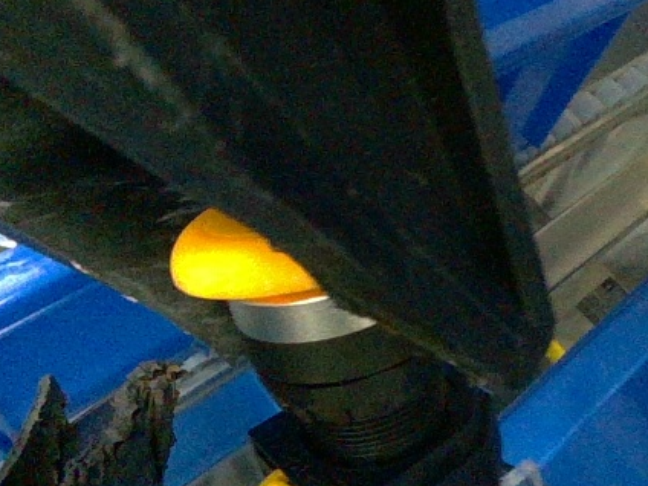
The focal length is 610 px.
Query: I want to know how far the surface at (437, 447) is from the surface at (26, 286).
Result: 0.156 meters.
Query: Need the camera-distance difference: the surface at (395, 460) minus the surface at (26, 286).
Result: -0.097 meters.
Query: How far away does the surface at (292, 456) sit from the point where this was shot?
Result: 0.121 meters.
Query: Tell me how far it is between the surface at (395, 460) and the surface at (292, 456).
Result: 0.021 meters.
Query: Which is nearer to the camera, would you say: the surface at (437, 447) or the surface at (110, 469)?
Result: The surface at (110, 469).
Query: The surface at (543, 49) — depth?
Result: 0.319 meters.
